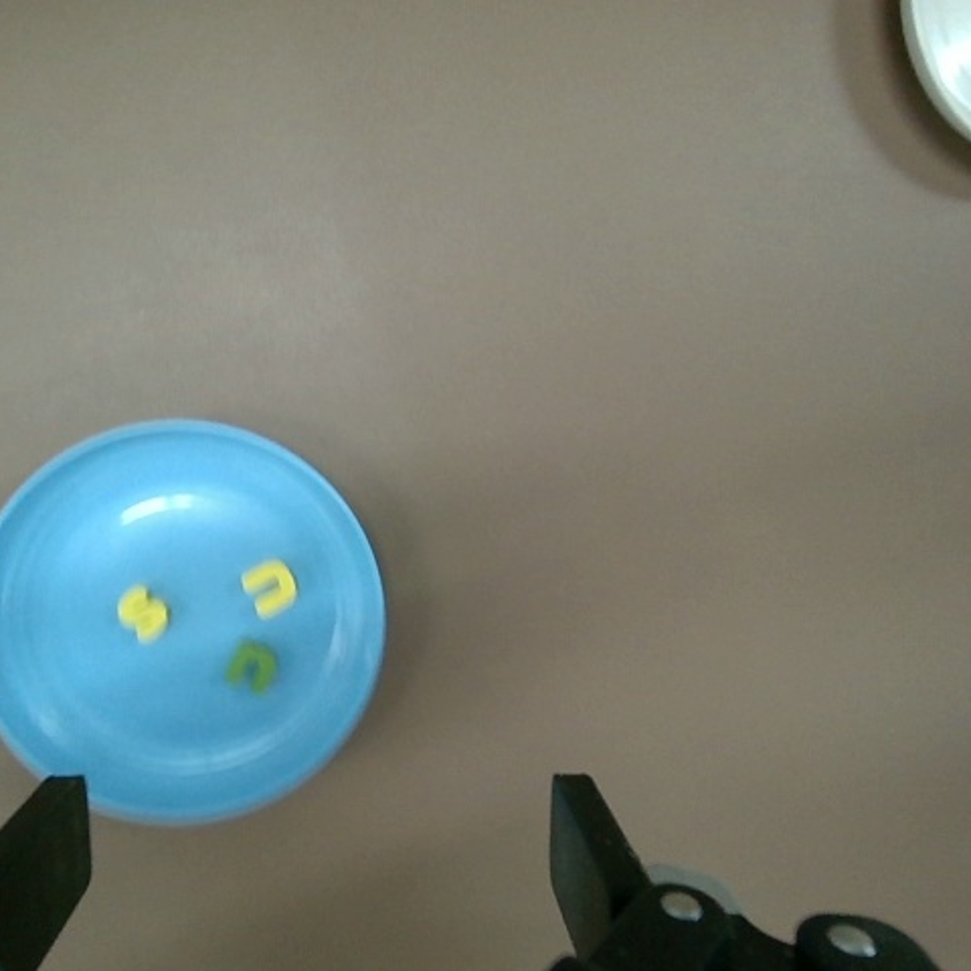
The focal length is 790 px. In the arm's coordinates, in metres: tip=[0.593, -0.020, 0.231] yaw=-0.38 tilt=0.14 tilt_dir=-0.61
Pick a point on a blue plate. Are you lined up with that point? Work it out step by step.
Blue plate: at (174, 611)
Going straight down, the gripper lands at: (289, 562)
Gap right in the image ≈ -0.058 m
Gap up in the image ≈ -0.022 m
Image right, in the arm's axes = (cos(yaw), sin(yaw)) = (cos(-0.38), sin(-0.38)) = (0.929, -0.371)
Image up, in the arm's axes = (-sin(yaw), cos(yaw)) = (0.371, 0.929)
Move = gap right × image right + gap up × image up = -0.058 × (0.929, -0.371) + (-0.022) × (0.371, 0.929) = (-0.062, 0.001) m
New position = tip + move = (0.593, -0.020) + (-0.062, 0.001) = (0.531, -0.019) m
Length of the move = √((-0.062)² + 0.001²) = 0.062 m
Lined up (within 0.02 m)? 0.062 ≥ 0.02, so no
